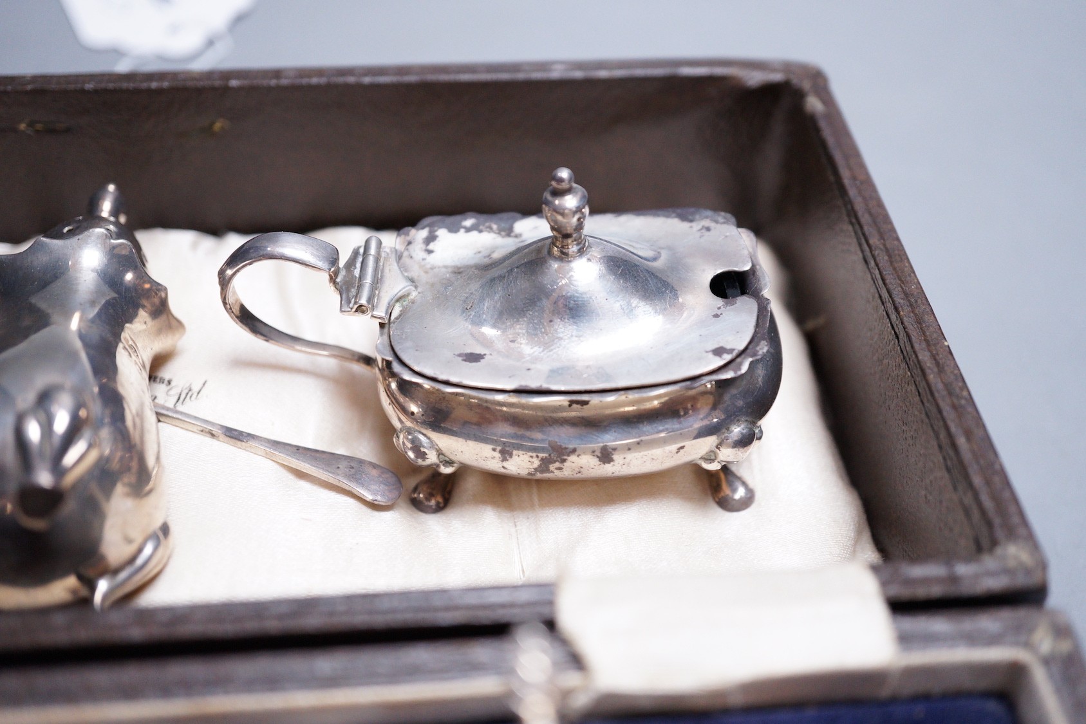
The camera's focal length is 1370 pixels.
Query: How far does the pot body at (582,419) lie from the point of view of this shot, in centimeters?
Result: About 21.6 cm.
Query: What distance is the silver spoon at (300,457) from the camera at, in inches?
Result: About 9.4 in.
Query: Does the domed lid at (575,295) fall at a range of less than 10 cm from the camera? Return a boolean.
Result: False
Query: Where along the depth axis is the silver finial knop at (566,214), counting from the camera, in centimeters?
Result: About 21.7 cm.
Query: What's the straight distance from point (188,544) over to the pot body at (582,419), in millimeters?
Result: About 69 mm.
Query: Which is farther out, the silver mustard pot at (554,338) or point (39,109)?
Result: Point (39,109).
